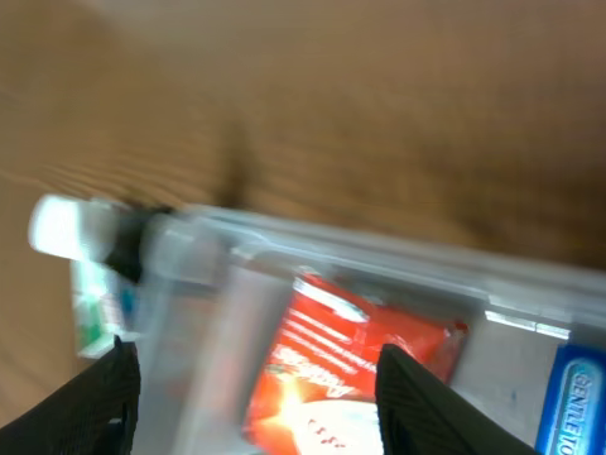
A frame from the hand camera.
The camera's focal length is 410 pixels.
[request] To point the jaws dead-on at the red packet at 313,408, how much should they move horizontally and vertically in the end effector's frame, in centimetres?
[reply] right by 2.3 cm, down by 6.8 cm
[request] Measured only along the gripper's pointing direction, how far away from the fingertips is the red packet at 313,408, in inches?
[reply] 2.0 in
